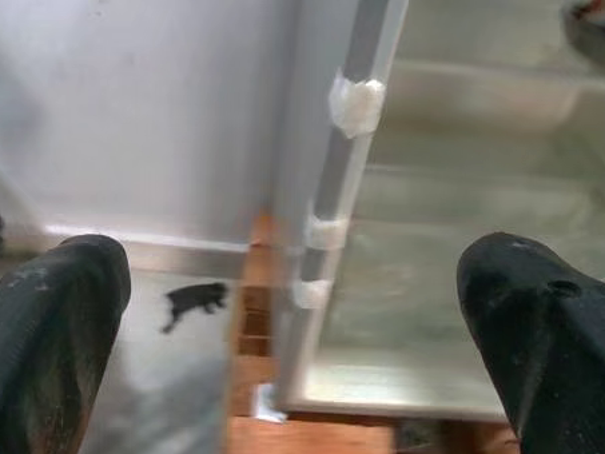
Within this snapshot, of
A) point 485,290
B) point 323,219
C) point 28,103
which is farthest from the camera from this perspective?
point 28,103

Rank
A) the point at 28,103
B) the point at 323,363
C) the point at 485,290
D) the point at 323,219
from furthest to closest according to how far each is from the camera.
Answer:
the point at 28,103 > the point at 323,363 > the point at 323,219 > the point at 485,290

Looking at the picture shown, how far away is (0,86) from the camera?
851 millimetres

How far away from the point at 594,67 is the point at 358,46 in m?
0.27

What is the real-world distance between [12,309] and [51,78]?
0.90 m

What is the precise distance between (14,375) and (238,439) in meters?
0.66

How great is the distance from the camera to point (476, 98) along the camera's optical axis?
808mm

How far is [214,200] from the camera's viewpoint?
101.2 centimetres

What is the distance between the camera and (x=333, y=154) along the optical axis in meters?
0.44

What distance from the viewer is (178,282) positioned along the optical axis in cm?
109.5

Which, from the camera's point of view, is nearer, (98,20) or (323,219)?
(323,219)

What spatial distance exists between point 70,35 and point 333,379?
638mm

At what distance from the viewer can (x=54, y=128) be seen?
2.960 ft

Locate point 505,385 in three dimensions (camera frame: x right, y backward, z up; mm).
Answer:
(32, -87, -25)

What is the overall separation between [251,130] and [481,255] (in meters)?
0.85

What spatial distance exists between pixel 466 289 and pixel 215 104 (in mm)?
838

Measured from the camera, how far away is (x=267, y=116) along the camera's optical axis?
2.981ft

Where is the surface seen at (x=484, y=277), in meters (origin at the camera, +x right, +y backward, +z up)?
(0.030, -0.094, -0.008)

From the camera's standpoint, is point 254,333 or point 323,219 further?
point 254,333

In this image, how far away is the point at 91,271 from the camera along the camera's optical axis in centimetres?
8.0

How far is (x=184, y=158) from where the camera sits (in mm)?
949

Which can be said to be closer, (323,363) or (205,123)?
(323,363)

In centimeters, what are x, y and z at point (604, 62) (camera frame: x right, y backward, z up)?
(27.1, -51.2, 14.9)
